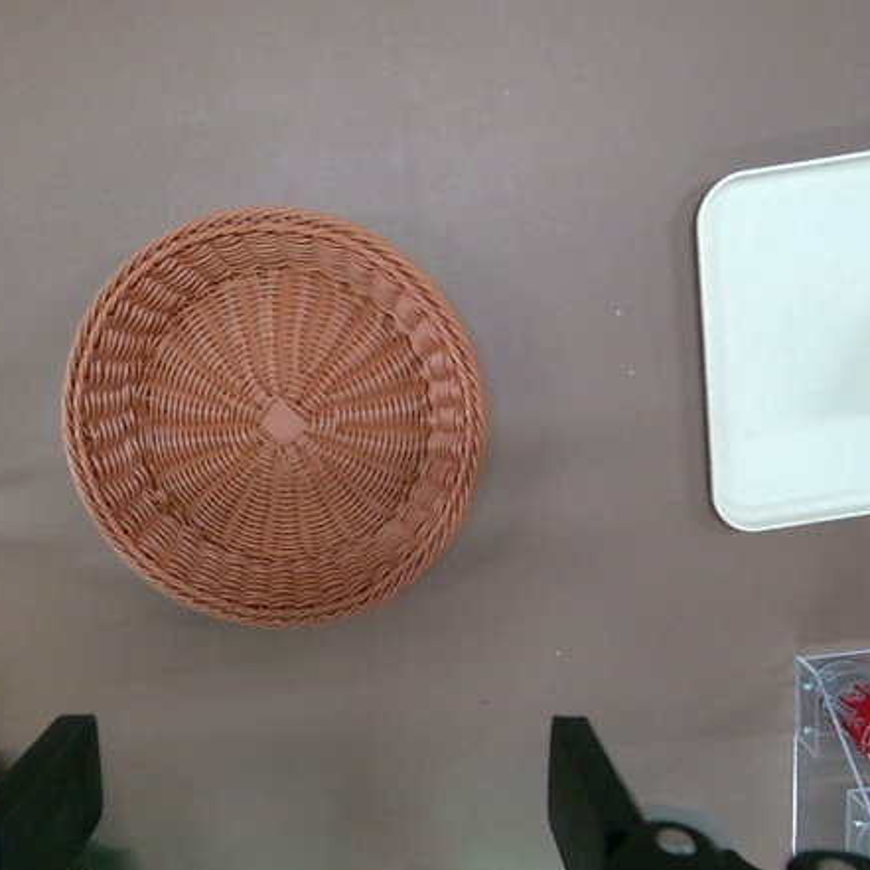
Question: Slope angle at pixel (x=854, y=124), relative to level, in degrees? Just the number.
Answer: 0

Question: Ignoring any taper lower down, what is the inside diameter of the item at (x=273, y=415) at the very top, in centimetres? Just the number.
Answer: 27.3

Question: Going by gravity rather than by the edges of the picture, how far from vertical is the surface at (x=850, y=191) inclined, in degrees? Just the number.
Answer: 90

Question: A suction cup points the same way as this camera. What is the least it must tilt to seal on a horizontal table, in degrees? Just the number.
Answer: 11

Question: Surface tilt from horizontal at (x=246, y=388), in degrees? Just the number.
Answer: 3

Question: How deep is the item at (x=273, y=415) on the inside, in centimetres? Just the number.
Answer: 4.4

